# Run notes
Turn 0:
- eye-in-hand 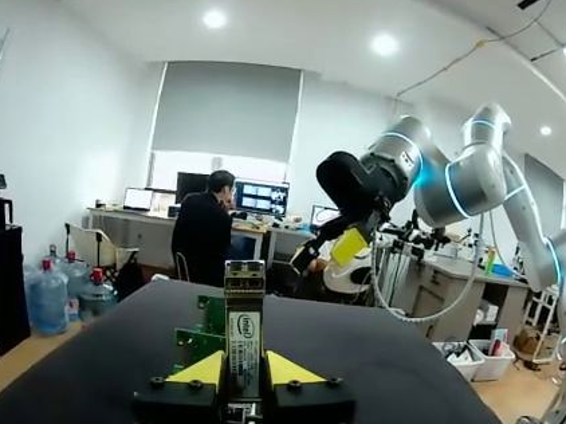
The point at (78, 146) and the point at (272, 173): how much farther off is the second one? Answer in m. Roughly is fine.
1.1 metres.
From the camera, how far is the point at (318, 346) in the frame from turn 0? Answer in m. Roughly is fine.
About 0.5 metres.
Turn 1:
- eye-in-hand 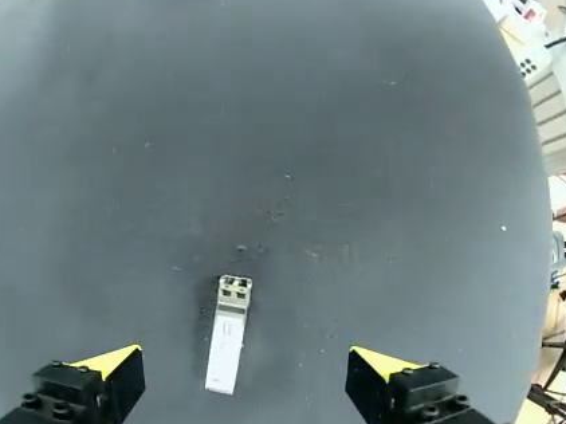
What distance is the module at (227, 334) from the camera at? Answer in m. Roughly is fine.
Maybe 0.1 metres.
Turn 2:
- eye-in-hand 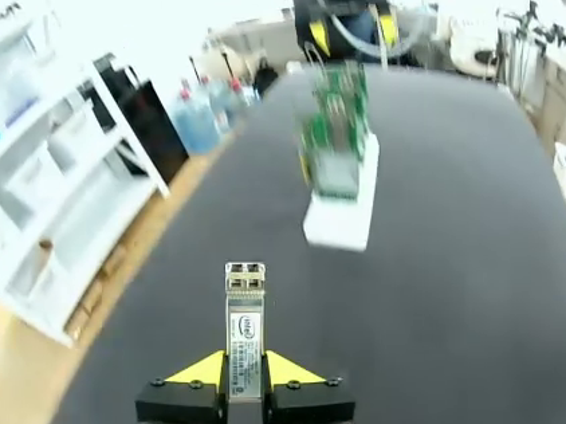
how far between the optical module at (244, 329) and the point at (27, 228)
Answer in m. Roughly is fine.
About 1.4 metres.
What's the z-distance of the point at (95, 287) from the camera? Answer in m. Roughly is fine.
The depth is 1.2 metres.
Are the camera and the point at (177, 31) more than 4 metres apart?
No
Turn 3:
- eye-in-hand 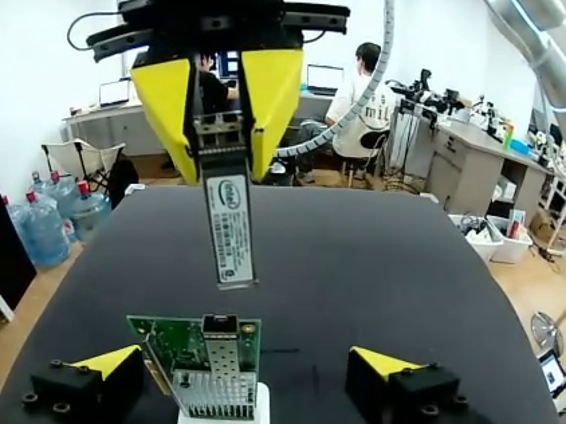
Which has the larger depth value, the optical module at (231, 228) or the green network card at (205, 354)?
The green network card, by depth.
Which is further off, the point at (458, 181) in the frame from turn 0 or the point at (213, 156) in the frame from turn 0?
The point at (213, 156) in the frame from turn 0 is more distant.
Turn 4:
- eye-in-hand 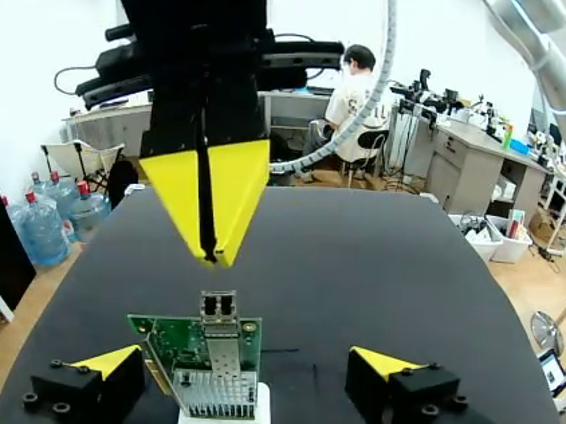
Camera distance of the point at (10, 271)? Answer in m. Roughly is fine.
About 1.0 metres.
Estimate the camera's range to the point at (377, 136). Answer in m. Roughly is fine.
Roughly 1.8 metres from the viewpoint.
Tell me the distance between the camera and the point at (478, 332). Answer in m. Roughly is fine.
I'd say 0.3 metres.
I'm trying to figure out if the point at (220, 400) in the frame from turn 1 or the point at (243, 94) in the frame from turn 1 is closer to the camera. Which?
The point at (220, 400) in the frame from turn 1 is nearer.
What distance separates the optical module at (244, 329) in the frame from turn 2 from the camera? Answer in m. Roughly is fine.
0.1 metres or so.
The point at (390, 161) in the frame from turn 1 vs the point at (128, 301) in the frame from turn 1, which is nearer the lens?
The point at (128, 301) in the frame from turn 1 is closer to the camera.
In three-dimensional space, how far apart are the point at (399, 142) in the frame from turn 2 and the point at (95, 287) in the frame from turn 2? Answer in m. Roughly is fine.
Around 1.5 metres.
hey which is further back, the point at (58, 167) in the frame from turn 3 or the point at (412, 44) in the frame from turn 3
The point at (412, 44) in the frame from turn 3 is more distant.
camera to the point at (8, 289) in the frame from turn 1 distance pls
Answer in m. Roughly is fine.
Maybe 0.1 metres.
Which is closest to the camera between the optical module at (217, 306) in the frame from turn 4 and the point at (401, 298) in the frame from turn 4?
It looks like the optical module at (217, 306) in the frame from turn 4 is nearer.
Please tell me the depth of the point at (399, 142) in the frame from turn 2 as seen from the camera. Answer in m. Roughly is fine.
0.5 metres from the camera.
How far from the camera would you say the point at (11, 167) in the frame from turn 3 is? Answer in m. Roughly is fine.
I'd say 1.3 metres.
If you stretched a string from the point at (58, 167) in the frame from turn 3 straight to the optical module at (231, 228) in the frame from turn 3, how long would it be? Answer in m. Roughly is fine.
About 2.3 metres.
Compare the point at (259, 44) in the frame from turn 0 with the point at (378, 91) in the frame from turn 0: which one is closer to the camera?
It looks like the point at (259, 44) in the frame from turn 0 is nearer.
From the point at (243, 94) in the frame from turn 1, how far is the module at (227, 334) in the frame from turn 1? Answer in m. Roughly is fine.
roughly 0.1 metres
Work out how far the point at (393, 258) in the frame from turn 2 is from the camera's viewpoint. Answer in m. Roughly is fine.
Around 0.3 metres.
